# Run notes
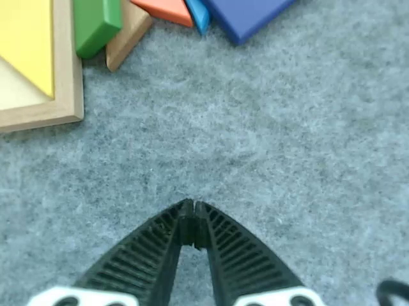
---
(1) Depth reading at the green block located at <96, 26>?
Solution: It's about 13.7 centimetres away.
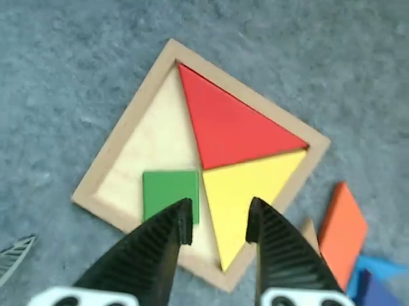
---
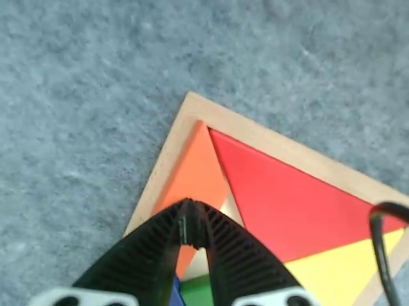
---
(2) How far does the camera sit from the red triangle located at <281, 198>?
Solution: It's 12.4 centimetres away.
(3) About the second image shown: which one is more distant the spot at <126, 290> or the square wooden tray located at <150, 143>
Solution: The square wooden tray located at <150, 143> is the more distant one.
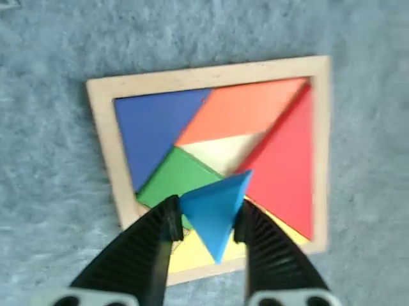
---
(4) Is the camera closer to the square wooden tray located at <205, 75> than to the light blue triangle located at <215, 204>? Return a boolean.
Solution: false
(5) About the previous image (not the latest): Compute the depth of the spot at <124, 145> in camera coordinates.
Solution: The camera is 12.7 centimetres from the spot at <124, 145>.
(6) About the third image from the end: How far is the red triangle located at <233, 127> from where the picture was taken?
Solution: Its depth is about 18.4 centimetres.
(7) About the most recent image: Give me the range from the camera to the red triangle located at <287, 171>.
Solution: It's 17.2 centimetres away.
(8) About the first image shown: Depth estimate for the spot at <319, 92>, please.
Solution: It's roughly 14.1 centimetres from the lens.
